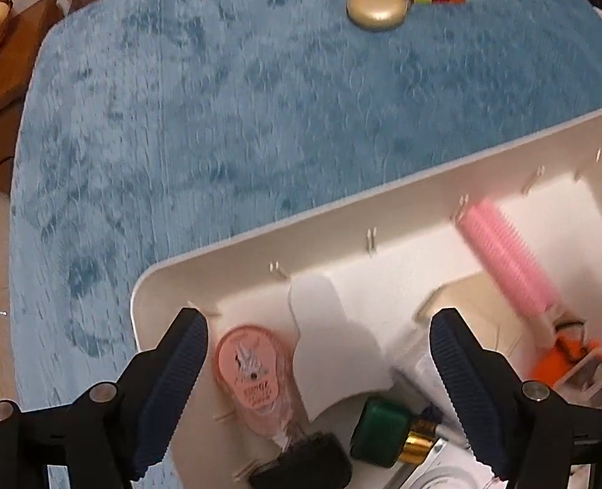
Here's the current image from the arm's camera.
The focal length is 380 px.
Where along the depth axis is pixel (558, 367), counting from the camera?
179 mm from the camera.

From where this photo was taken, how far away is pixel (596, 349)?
Looks like 160 mm.

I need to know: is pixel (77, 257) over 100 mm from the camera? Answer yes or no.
Yes.

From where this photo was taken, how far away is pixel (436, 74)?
Around 270 mm.

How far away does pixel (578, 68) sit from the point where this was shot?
I'd estimate 250 mm.

